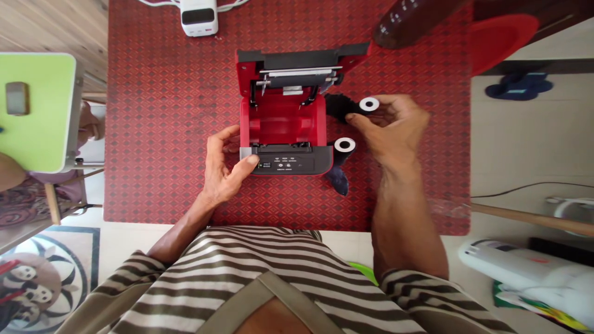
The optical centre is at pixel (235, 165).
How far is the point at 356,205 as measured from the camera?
292 mm

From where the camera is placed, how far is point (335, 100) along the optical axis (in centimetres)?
28.4

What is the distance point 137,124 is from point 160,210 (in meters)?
0.252

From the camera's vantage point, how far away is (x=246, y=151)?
0.203m

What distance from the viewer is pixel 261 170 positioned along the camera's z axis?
202mm

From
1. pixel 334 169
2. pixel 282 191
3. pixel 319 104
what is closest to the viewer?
pixel 319 104

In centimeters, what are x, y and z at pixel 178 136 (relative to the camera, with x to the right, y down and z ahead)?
(-12.2, -8.1, 31.7)

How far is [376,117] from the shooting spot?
0.891 ft

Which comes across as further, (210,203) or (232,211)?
(232,211)

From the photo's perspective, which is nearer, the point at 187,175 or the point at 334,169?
the point at 334,169

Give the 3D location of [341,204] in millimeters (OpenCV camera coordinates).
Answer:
(208, 103, 294)

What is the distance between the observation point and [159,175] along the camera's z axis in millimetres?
319

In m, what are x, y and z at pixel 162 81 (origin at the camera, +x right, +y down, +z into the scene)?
(-0.159, -0.238, 0.320)

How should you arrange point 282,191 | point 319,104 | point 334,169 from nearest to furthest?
point 319,104 → point 334,169 → point 282,191

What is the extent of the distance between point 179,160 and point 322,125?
270mm

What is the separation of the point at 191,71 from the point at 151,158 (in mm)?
260

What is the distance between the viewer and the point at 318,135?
21.0cm

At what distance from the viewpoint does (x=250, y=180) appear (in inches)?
11.91

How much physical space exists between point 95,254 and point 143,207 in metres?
1.481

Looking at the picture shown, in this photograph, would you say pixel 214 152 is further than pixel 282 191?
No

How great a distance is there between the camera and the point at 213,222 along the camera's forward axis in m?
0.307

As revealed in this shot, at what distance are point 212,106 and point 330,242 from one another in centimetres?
179.3

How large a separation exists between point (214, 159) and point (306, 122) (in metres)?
0.157
